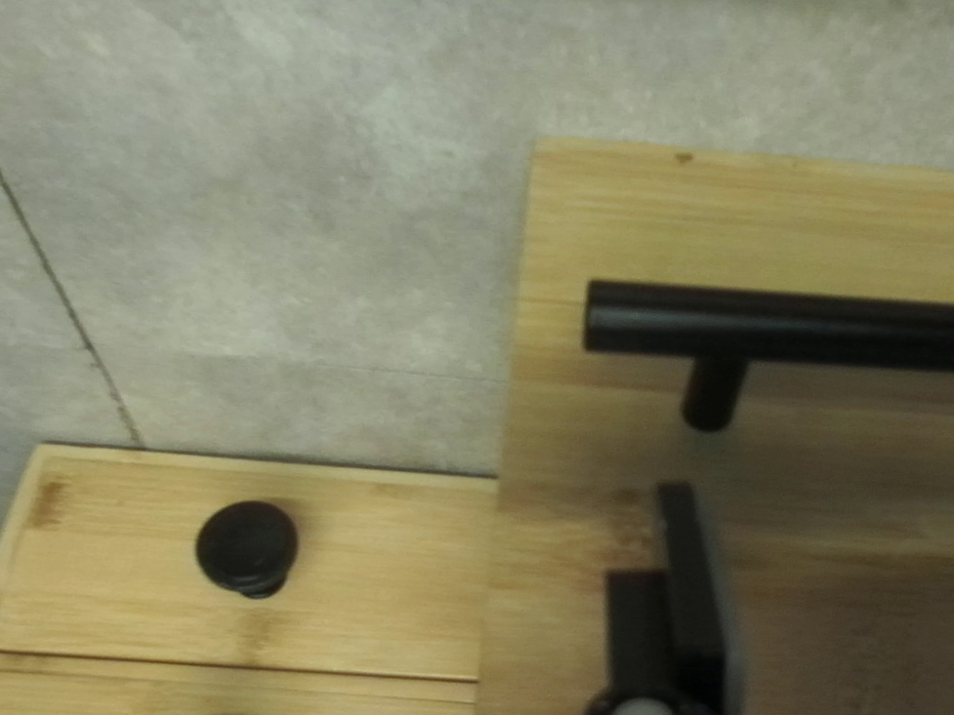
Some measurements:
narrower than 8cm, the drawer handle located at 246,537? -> Yes
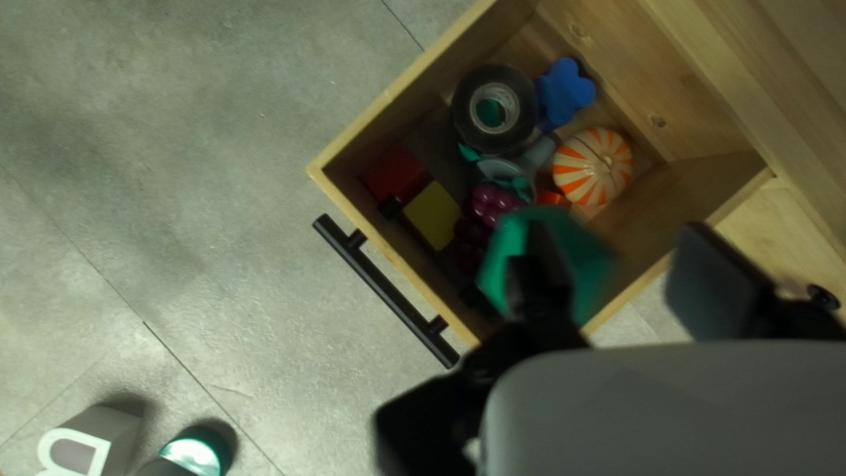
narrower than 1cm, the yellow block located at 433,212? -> No
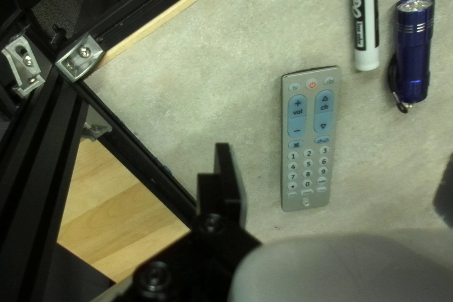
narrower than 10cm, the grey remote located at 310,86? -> Yes
